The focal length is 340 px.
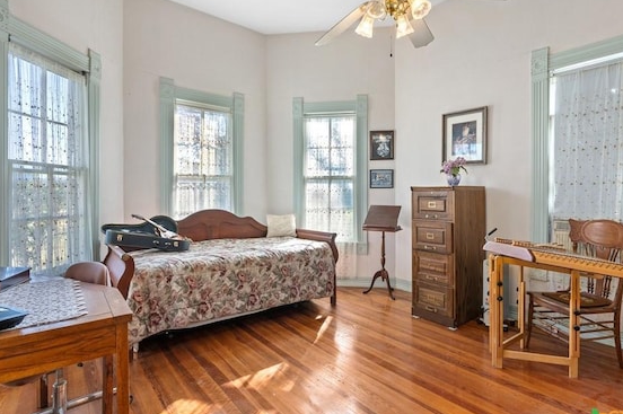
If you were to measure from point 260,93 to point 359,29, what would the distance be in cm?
268

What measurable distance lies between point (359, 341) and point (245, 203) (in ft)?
7.87

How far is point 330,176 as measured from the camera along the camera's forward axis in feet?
14.9

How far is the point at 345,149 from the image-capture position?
178 inches

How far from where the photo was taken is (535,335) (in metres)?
2.86

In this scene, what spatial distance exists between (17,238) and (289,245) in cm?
219

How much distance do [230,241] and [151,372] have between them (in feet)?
5.56

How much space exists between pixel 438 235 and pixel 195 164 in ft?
9.39

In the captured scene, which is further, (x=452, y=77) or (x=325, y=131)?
(x=325, y=131)

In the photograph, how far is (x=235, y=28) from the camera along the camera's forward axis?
437 cm

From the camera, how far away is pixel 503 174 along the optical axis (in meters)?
3.24

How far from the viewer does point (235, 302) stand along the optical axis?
10.0 ft

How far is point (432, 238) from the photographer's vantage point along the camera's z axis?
3.17 m

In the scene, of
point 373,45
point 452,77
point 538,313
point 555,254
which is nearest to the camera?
point 555,254

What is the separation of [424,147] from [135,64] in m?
3.34

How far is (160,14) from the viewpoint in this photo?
3806mm

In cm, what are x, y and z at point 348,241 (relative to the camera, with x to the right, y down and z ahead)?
(50, 46, 451)

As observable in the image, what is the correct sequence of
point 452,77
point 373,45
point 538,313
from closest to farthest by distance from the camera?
1. point 538,313
2. point 452,77
3. point 373,45

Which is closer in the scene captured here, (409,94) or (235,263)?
(235,263)

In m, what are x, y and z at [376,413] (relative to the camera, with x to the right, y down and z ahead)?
(0.36, 1.13, 1.86)

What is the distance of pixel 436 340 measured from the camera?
9.20 ft

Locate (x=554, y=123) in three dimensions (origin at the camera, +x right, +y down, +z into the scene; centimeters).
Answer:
(214, -74, 289)
